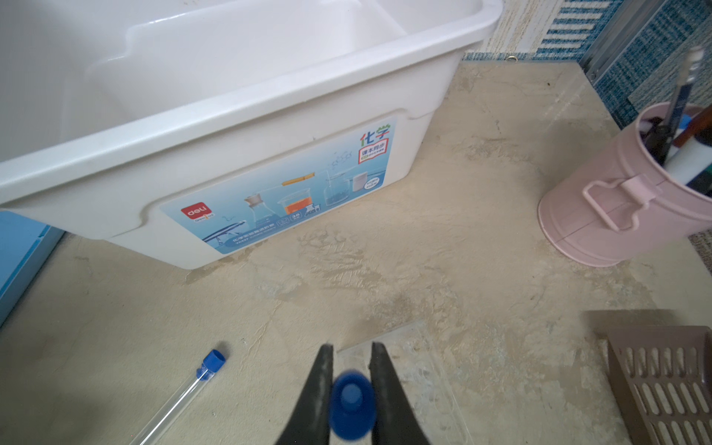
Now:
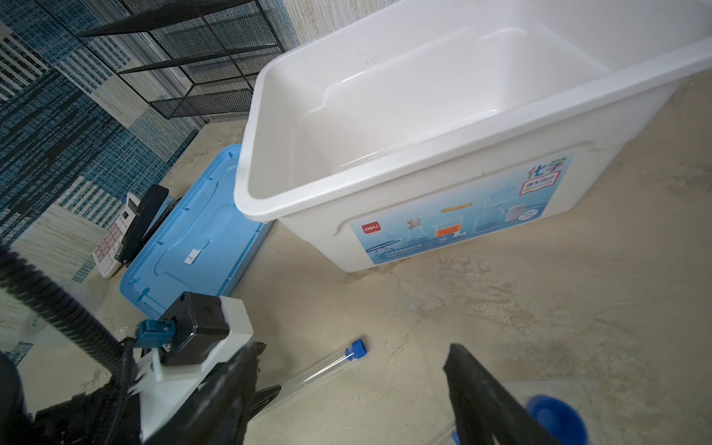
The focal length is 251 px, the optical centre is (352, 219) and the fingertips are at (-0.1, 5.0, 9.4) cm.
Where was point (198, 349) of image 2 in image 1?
out of view
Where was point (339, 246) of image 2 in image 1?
[158, 239]
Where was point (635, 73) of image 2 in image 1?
[423, 38]
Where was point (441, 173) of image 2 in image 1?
[263, 137]
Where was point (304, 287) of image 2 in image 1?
[130, 300]
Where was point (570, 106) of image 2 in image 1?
[374, 63]
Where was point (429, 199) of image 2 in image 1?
[262, 171]
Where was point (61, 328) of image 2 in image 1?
out of view
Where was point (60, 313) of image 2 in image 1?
out of view
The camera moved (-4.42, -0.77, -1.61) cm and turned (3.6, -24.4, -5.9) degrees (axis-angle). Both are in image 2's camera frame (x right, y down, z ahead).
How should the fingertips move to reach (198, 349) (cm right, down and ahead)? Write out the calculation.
Same point in image 1: out of view, so can't triangulate
Estimated depth ≈ 15.1 cm
Right of the camera ≈ -9.3 cm
Down from the camera ≈ 7.3 cm
From the fingertips = (right, down, depth) - fingertips = (-9.3, 7.3, 15.1) - (-0.1, 5.0, 9.4) = (-9.2, 2.3, 5.7) cm
Would closing now pinch that exact spot? no
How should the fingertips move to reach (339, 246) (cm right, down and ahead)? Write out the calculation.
Same point in image 1: (158, 239)
Lens distortion: small
Without the rotation = (158, 239) rotated by (-3.6, 24.4, 5.9) degrees = (291, 238)
Shift in x = 291 - 339 = -48 px
Pixels from centre = 291 - 352 = -61 px
Depth = (focal length * move right - pixels from centre * move ahead) / shift = (251 * (-4.42) - (-61) * (-1.61)) / (-48) = (-1109.42 - 98.21) / (-48) = -1207.63 / (-48) = 25.2 cm
Right of the camera ≈ -1.3 cm
Down from the camera ≈ 2.5 cm
From the fingertips = (right, down, depth) - fingertips = (-1.3, 2.5, 25.2) - (-0.1, 5.0, 9.4) = (-1.2, -2.5, 15.8) cm
Would closing now pinch that exact spot? no
